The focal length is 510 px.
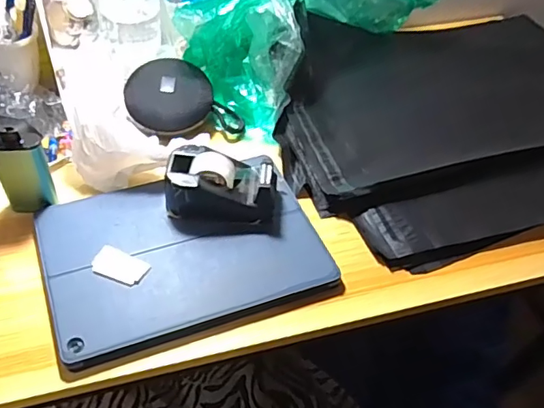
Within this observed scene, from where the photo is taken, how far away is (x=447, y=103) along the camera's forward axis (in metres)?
0.608

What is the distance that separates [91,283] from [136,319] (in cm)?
4.9

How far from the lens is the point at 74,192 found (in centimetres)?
48.6

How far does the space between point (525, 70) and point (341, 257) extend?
0.365 m

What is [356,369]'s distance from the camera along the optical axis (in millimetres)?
769

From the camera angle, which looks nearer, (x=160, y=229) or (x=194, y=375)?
(x=160, y=229)

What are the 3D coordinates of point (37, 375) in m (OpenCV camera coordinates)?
(-0.180, 0.132, 0.371)

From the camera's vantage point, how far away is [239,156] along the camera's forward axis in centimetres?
54.3

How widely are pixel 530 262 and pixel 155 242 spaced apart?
34.6 centimetres

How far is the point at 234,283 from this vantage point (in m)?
0.433

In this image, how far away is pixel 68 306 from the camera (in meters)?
0.392

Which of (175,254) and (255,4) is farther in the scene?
(255,4)

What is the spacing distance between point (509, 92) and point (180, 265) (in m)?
0.441

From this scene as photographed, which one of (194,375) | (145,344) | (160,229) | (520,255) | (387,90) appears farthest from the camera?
(194,375)

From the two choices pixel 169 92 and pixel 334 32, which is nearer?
pixel 169 92

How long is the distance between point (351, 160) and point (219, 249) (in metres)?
0.171

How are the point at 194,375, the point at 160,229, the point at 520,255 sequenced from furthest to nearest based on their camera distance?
the point at 194,375, the point at 520,255, the point at 160,229

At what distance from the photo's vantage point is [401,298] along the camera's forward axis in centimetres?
46.8

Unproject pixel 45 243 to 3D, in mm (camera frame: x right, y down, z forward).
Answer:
(-198, 34, 426)

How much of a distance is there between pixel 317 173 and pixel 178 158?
0.142m

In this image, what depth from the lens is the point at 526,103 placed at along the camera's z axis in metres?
0.625

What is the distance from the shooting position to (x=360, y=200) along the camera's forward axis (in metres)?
0.500

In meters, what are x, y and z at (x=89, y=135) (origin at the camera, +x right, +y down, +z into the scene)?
(-0.168, -0.063, 0.453)
